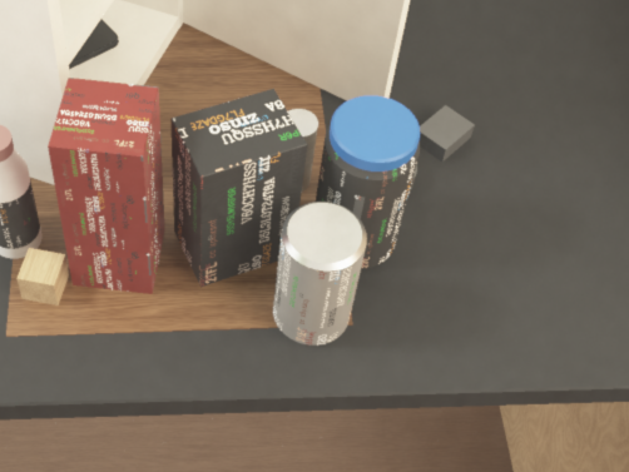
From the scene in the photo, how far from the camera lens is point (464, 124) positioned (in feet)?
3.343

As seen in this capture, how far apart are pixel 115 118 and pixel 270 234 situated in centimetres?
18.7

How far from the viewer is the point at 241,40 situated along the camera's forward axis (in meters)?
1.063

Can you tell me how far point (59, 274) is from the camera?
0.864 meters

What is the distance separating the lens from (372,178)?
819 millimetres

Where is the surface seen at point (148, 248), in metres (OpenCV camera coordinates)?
(-0.136, 0.010, 0.836)

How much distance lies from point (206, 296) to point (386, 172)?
0.654ft

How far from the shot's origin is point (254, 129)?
2.656 feet

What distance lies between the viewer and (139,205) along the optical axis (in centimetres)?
79.0

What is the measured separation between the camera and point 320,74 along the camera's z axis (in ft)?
3.404

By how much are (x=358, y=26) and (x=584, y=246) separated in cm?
29.1

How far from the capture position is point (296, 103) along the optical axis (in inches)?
40.97

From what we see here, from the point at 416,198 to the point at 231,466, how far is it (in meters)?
0.936

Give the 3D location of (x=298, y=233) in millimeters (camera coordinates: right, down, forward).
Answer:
(-12, -2, 795)

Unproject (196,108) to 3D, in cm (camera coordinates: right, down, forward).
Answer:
(-11.8, -12.8, 102.5)

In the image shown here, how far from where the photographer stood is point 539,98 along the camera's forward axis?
3.528 feet
